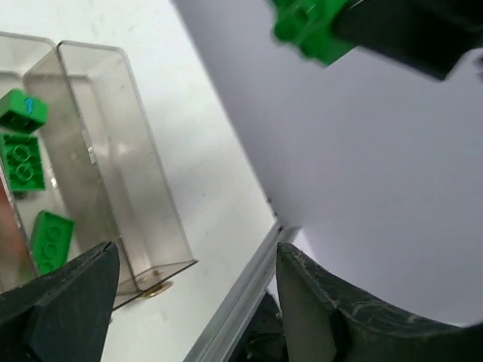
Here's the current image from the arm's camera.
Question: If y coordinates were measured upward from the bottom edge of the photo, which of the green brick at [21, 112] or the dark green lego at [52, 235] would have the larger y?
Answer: the green brick

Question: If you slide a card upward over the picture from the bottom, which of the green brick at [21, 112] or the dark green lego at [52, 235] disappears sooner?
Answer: the dark green lego

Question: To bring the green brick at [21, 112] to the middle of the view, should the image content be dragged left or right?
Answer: right

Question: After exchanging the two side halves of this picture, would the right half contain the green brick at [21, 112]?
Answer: yes

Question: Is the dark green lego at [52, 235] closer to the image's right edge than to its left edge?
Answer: no

